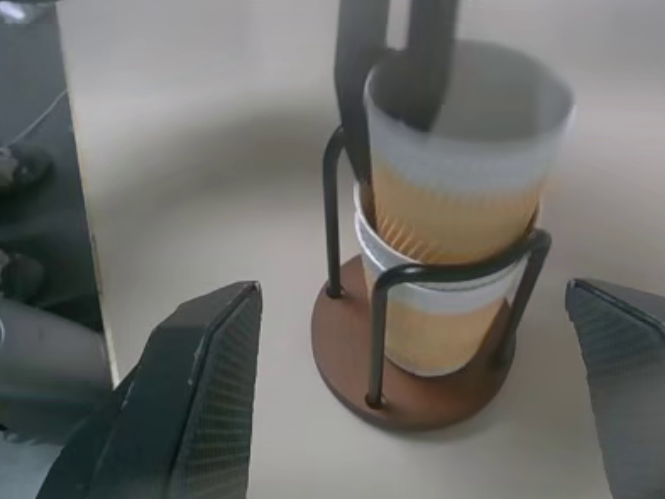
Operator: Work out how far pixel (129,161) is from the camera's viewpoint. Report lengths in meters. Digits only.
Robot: 0.424
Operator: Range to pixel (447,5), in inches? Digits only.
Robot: 8.1
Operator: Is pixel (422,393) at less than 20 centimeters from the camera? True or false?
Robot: false
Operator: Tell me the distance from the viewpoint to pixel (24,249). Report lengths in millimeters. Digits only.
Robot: 1188
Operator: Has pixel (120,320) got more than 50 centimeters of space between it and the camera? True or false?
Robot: false
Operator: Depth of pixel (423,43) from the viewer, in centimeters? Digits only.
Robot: 21.6
